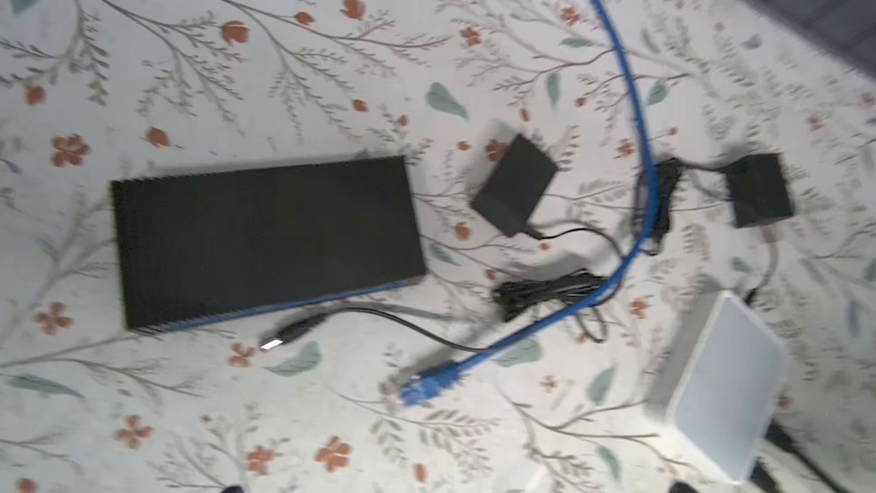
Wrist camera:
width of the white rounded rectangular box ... 3 in
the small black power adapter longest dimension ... 2 in
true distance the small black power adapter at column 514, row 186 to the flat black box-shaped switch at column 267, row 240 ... 6 in
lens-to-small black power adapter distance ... 10 in
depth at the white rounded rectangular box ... 11 in
